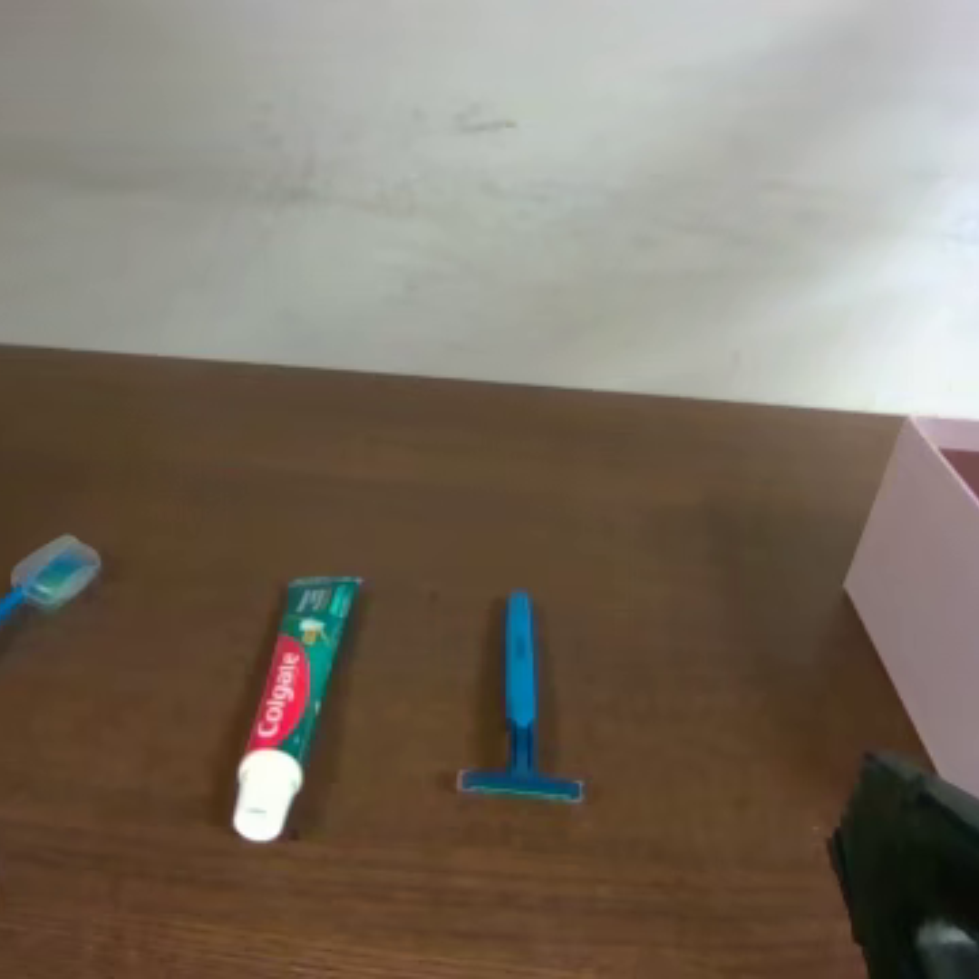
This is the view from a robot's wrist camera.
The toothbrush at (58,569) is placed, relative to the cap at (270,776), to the left in this shot.
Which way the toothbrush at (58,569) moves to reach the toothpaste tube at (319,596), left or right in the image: right.
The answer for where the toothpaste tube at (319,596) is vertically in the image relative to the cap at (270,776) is up.
